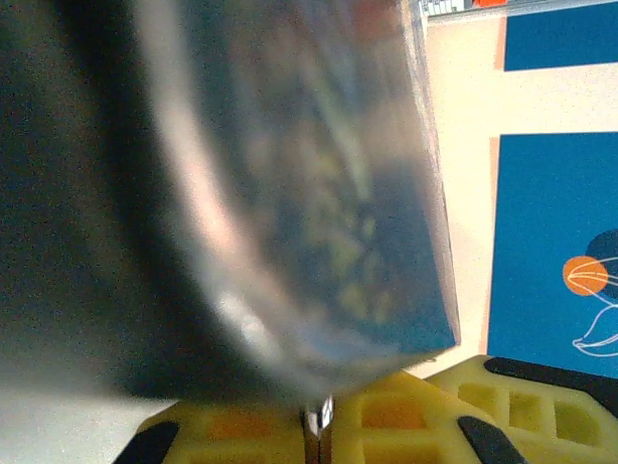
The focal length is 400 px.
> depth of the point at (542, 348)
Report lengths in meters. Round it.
~0.63 meters.
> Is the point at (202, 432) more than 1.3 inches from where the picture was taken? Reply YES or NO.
YES.
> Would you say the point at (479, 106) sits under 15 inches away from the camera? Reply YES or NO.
NO.
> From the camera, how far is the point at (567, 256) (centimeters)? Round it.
~62 centimeters.
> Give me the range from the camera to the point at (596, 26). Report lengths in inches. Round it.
~25 inches.
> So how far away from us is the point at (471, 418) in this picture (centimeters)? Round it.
~6 centimeters.
